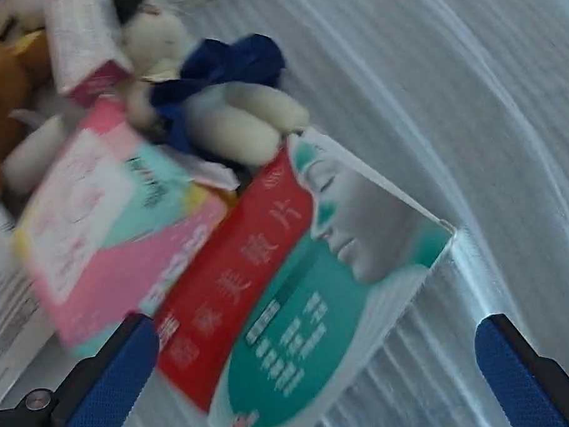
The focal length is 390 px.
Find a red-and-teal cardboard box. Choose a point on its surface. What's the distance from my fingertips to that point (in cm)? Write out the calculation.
Where the fingertips would meet: at (320, 310), depth ≈ 12.9 cm
Red-and-teal cardboard box: at (299, 286), depth ≈ 12.6 cm
Ahead = object depth - fingertip depth = 12.6 - 12.9 = -0.3 cm
Right of the fingertips ≈ -0.7 cm
Down from the fingertips ≈ -0.9 cm
Straight-line distance = sqrt(ahead^2 + right^2 + down^2) = sqrt((-0.3)^2 + (-0.7)^2 + (-0.9)^2) = 1.2 cm
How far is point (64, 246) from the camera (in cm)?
12.1
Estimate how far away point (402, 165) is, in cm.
14.9
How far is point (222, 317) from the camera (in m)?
0.126
